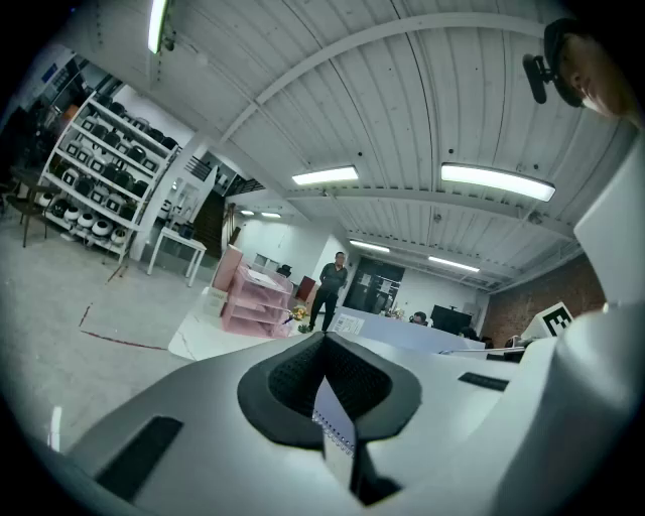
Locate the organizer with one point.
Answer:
(252, 301)

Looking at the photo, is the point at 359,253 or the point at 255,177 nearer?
the point at 255,177

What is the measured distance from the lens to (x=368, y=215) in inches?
136.00

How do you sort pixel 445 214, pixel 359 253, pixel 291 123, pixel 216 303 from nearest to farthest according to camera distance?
pixel 216 303
pixel 291 123
pixel 445 214
pixel 359 253

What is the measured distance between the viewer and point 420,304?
14.637 feet

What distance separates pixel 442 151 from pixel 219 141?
12.379 feet

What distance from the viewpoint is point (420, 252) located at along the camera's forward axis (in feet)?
11.793

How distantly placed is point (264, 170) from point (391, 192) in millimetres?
2896

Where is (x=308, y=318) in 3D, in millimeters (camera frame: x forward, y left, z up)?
(3905, 392, -1658)

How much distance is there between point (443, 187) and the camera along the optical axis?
174.9 centimetres

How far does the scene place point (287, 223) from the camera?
17.347 feet

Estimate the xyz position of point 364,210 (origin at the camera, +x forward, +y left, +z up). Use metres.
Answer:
(3.333, -0.934, 1.085)

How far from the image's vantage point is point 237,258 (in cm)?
65.6

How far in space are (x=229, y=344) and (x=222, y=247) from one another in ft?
19.102

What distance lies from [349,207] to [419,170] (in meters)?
1.923

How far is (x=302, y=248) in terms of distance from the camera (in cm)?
464.3

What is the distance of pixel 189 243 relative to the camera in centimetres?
206.0

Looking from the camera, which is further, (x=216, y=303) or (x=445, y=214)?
(x=445, y=214)
